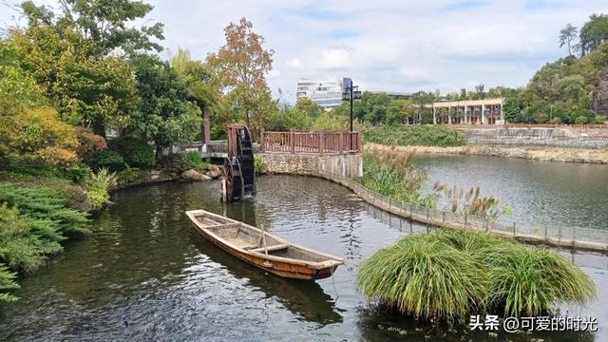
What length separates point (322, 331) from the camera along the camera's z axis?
9.48 metres

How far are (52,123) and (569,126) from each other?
61794 mm

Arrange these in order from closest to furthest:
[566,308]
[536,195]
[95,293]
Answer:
[566,308]
[95,293]
[536,195]

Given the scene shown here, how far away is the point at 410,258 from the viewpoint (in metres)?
9.16

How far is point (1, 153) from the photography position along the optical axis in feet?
58.6

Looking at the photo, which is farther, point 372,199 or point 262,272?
point 372,199

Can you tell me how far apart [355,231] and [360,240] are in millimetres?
1292

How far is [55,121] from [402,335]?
17.5 m

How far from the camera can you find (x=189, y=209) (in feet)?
71.5

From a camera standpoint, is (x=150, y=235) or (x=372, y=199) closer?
(x=150, y=235)

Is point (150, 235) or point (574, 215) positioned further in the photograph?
point (574, 215)

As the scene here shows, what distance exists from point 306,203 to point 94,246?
10376 millimetres

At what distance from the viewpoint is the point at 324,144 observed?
1253 inches

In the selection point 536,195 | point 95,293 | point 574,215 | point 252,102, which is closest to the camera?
point 95,293

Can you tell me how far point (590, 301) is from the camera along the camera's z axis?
9.54m

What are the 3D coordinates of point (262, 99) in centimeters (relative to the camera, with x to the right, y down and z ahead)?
(-367, -638, 4038)

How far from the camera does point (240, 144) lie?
24422 millimetres

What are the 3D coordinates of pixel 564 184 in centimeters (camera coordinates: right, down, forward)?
(1868, 99, 3253)

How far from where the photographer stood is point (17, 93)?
45.1 ft

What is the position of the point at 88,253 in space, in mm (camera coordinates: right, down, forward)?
(-7044, 2690, 14867)

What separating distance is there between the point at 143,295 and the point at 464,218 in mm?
10675

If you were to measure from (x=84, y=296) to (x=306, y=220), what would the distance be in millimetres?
9772

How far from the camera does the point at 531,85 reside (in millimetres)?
77438
